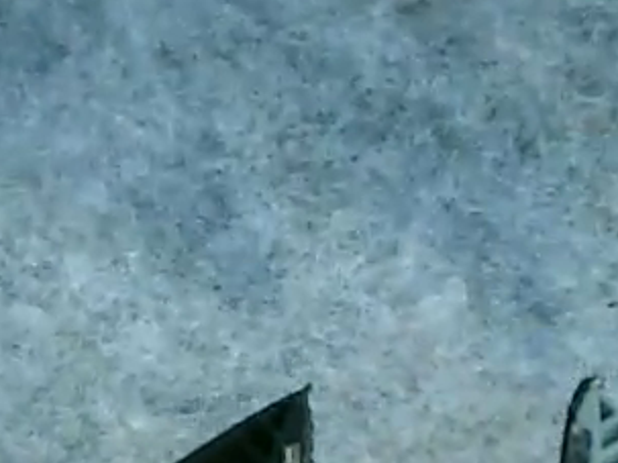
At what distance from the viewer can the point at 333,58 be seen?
0.452 feet

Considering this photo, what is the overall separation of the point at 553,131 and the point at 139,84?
0.206 ft

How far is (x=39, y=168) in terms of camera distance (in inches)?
5.72

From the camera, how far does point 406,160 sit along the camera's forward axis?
0.456 feet

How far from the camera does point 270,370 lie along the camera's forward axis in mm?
144

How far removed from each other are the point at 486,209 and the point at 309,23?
0.125 feet

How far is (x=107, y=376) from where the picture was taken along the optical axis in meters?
0.15

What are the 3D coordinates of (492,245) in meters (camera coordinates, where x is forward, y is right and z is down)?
(0.141, 0.028, 0.002)

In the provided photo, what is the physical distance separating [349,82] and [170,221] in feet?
0.11

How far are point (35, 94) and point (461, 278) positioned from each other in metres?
0.07

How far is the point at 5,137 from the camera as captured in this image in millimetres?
145

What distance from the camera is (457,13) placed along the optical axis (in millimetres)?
137

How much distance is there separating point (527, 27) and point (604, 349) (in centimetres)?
5.2

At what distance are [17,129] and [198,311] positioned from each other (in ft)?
0.13

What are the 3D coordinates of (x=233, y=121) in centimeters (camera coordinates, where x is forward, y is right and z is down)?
(14.0, -1.1, -1.6)

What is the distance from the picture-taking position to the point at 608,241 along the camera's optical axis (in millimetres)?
142

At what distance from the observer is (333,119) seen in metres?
0.14

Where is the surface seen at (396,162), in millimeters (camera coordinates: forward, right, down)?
(139, 13, -10)
